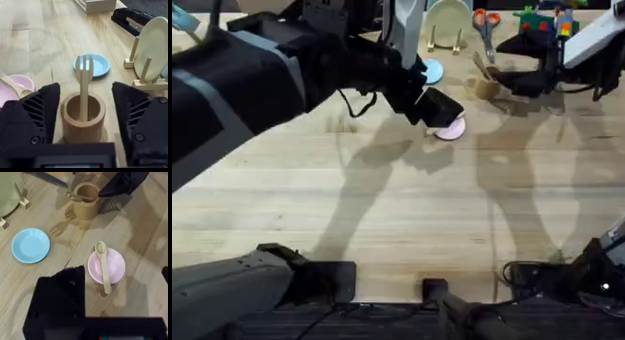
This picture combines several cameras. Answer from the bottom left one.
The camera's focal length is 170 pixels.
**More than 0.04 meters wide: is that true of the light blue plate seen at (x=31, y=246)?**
yep

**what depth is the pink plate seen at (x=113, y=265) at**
0.359 meters

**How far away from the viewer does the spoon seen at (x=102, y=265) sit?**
0.352 meters

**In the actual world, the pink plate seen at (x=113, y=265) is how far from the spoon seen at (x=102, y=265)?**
0.025 meters

